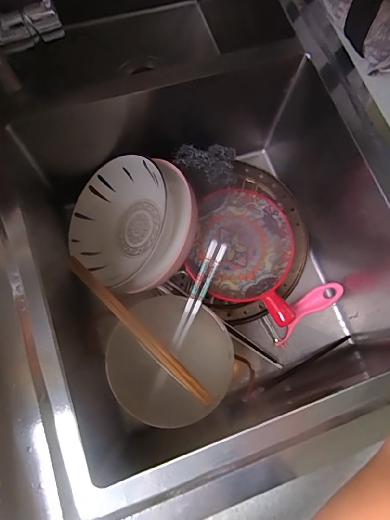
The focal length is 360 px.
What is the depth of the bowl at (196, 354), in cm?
44.2
